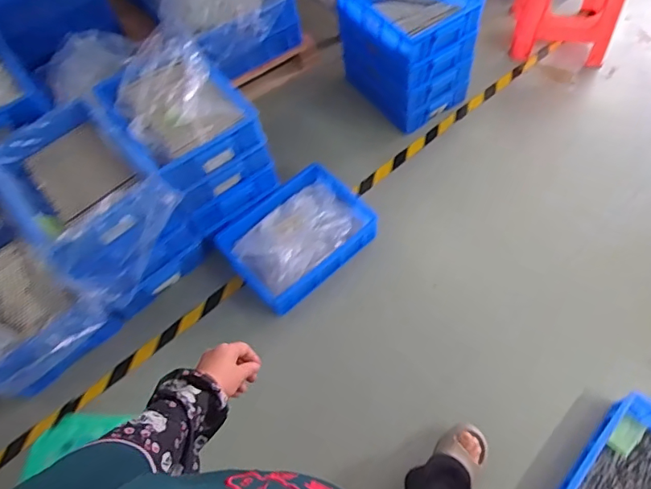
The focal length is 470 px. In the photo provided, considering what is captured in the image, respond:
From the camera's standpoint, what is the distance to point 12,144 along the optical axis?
1.26 meters

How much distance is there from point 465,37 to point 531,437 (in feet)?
3.82

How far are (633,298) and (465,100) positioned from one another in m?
0.87

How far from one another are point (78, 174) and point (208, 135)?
1.273 feet

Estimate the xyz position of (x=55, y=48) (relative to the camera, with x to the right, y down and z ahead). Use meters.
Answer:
(-0.893, -0.653, 1.609)

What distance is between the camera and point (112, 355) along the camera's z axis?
1370 mm

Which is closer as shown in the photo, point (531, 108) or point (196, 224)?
point (196, 224)

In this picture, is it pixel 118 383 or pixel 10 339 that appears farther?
pixel 118 383

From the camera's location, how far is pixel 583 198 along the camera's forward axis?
1.44m

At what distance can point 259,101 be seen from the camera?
5.437 feet

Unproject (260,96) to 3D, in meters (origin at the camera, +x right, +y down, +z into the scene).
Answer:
(-0.226, -0.521, 1.648)

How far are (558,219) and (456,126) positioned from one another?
48.8cm

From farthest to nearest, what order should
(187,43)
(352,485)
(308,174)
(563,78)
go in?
(563,78) → (308,174) → (187,43) → (352,485)

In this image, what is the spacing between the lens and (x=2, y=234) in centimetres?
136.6

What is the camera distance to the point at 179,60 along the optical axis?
1.32m

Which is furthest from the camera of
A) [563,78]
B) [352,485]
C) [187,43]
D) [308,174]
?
[563,78]

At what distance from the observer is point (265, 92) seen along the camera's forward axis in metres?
1.66

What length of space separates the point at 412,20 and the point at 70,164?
3.559ft

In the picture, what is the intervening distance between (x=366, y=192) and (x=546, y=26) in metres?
0.92

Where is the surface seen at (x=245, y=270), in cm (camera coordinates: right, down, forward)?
(-23.9, 7.6, 144.9)

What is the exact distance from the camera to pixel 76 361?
4.406 ft

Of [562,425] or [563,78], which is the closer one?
[562,425]

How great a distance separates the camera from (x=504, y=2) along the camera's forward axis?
1.97m
